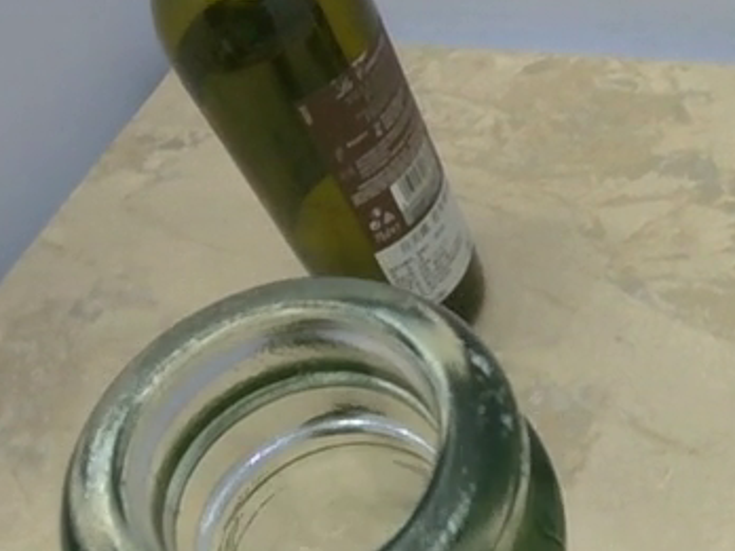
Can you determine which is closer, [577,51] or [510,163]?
[510,163]

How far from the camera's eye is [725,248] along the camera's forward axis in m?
0.417

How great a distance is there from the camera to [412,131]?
363 mm

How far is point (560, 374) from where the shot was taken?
40.6 centimetres

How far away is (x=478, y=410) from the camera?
68 millimetres

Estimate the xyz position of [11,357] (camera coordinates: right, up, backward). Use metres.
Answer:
(-0.201, -0.048, -0.552)

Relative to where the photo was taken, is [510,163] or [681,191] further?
[510,163]

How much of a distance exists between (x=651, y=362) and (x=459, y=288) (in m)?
0.093

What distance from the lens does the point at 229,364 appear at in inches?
3.13

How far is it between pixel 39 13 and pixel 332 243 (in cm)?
35.9

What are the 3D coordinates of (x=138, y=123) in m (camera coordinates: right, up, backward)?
(-0.152, 0.102, -0.660)

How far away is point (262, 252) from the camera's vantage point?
1.743 ft

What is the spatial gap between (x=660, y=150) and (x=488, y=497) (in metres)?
0.439

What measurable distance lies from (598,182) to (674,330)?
10.5 cm

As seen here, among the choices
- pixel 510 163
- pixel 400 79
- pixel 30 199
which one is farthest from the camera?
pixel 30 199

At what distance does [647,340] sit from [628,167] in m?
0.111

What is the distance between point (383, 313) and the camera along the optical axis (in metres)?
0.076

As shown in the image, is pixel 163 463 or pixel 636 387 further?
pixel 636 387

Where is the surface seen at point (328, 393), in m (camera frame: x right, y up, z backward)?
(-0.003, -0.011, -0.082)

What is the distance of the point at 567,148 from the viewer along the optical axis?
497 mm

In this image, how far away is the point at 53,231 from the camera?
24.20 inches

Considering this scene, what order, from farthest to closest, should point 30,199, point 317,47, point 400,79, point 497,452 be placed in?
point 30,199 > point 400,79 > point 317,47 > point 497,452

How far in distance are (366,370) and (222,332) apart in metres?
0.012
